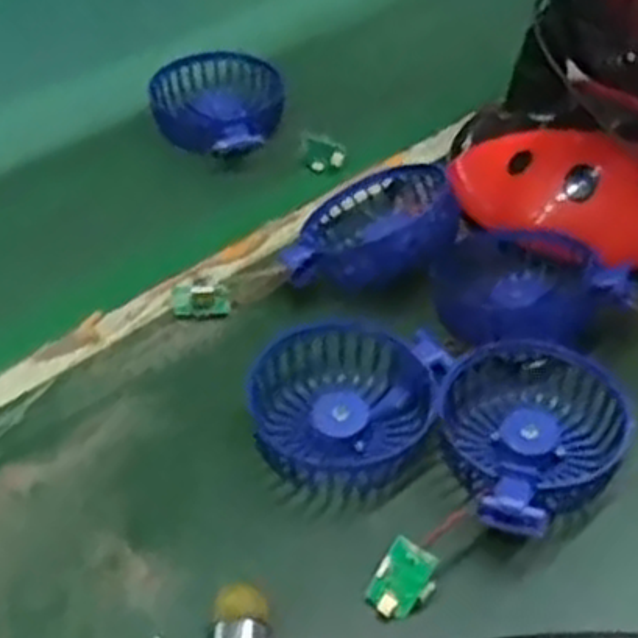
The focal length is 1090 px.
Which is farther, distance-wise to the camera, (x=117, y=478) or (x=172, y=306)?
(x=172, y=306)

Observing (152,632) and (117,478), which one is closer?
(152,632)

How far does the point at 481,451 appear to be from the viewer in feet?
1.746

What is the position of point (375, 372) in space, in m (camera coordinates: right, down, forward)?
(0.029, 0.027, 0.557)

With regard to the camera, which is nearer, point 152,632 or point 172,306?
point 152,632

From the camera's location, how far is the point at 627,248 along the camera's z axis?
60.8 centimetres

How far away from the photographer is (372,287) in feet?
1.926

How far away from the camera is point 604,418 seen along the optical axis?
527 mm

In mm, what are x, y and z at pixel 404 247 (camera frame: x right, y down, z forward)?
(46, -39, 583)

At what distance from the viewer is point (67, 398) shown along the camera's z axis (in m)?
0.553

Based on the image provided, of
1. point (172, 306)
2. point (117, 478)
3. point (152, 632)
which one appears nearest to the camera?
point (152, 632)

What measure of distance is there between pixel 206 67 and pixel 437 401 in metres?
0.332

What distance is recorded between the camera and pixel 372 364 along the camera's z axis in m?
0.558

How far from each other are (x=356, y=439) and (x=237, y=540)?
0.074m

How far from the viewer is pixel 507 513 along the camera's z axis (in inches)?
18.49

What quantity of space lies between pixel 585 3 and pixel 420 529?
0.851 ft

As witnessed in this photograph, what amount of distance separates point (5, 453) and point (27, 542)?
1.89 inches

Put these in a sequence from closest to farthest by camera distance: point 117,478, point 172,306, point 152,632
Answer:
point 152,632
point 117,478
point 172,306

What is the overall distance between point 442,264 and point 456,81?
0.214 m

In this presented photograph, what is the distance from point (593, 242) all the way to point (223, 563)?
275 mm

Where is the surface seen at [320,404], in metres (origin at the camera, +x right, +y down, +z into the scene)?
(0.001, 0.041, 0.530)

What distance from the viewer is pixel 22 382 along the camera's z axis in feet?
1.845

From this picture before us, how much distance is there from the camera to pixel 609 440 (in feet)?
1.709
